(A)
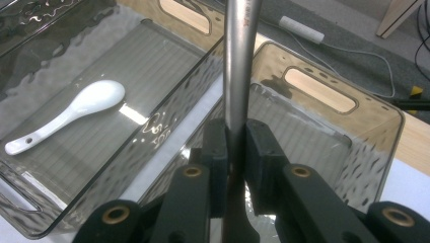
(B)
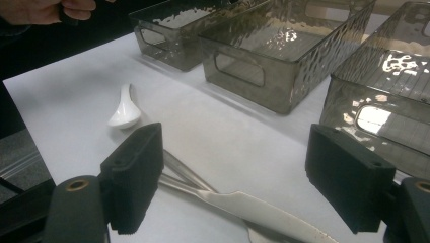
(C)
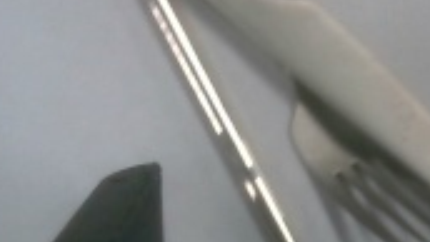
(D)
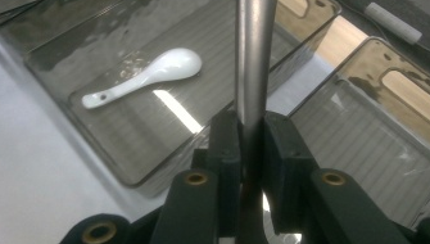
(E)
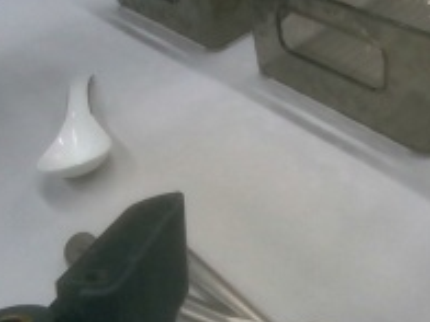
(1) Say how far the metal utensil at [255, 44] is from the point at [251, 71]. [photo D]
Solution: 0.9 cm
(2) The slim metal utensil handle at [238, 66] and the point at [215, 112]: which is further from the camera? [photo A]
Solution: the point at [215, 112]
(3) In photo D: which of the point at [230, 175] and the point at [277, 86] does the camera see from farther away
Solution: the point at [277, 86]
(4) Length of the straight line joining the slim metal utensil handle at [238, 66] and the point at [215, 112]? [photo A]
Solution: 11.4 cm
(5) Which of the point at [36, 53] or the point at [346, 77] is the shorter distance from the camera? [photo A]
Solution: the point at [36, 53]
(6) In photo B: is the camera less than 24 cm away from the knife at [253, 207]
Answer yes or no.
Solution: yes
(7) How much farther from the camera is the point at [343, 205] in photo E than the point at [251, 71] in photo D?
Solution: 15.8 cm
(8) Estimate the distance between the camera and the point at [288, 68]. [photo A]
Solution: 25.0 cm
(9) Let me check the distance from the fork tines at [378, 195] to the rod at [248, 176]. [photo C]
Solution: 3.9 cm
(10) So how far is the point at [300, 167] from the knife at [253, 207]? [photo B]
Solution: 7.2 cm
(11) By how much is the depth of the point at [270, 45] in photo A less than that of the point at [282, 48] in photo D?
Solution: 10.1 cm
